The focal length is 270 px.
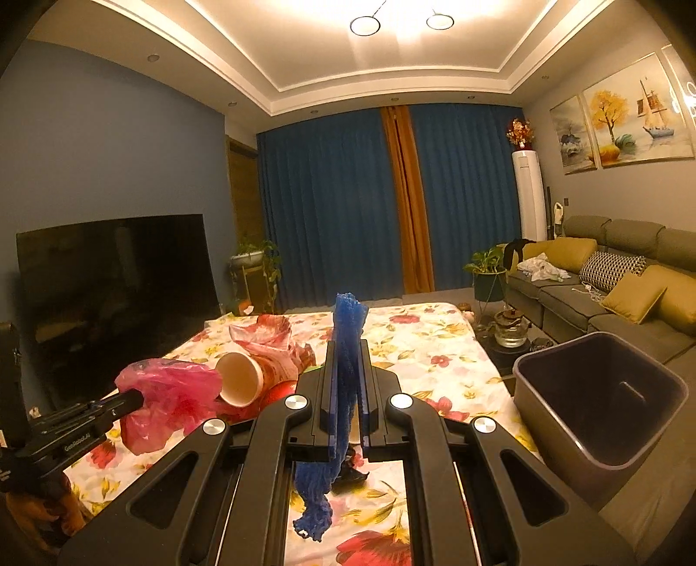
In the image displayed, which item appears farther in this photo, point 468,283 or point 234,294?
point 468,283

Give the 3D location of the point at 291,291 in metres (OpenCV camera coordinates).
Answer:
(-0.718, 0.075, 3.444)

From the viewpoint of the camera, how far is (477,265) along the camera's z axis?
1.398 metres

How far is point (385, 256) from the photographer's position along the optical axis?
3.207 meters

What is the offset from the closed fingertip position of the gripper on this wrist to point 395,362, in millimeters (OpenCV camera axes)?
(88, 103, 343)

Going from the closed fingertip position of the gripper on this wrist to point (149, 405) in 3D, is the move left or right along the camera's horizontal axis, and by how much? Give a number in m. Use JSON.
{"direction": "left", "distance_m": 0.175}

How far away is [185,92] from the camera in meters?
1.578

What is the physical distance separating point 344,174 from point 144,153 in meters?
2.293

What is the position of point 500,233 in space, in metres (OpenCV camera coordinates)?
(1.903, -0.639, 2.908)

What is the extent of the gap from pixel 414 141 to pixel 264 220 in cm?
214.3

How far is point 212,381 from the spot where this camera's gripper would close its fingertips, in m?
0.182

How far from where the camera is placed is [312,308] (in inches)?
134.89

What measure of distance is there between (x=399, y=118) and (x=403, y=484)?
11.507 feet

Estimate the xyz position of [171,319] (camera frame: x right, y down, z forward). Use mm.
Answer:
(-1087, 211, 1406)

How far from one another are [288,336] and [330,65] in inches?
112.07

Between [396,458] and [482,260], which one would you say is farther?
[482,260]

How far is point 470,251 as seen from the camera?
3.025 m

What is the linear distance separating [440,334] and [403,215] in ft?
8.944

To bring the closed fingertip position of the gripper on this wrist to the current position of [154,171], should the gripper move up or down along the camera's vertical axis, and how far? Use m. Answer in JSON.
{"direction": "up", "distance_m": 0.829}

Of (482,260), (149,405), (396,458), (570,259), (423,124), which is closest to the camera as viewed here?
(396,458)

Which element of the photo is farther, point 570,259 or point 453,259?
point 453,259

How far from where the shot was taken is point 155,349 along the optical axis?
48.84 inches

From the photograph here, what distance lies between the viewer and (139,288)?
3.801 feet

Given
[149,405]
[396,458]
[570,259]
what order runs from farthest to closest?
[570,259]
[149,405]
[396,458]

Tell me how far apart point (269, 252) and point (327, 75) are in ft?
6.624

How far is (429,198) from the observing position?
9.805ft

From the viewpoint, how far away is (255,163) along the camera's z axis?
10.398ft
